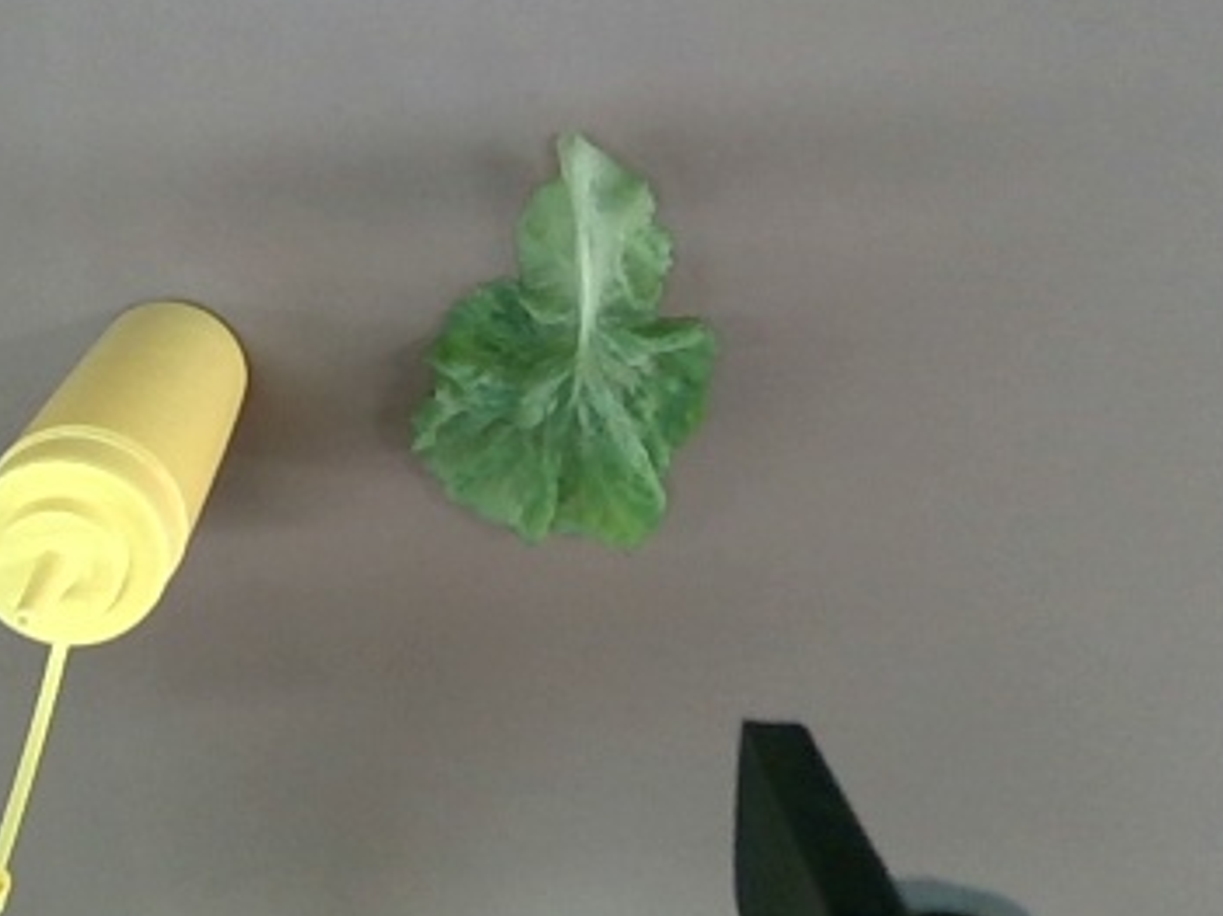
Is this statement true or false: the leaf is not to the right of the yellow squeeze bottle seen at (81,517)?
false
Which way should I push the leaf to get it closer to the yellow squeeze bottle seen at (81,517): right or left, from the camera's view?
left
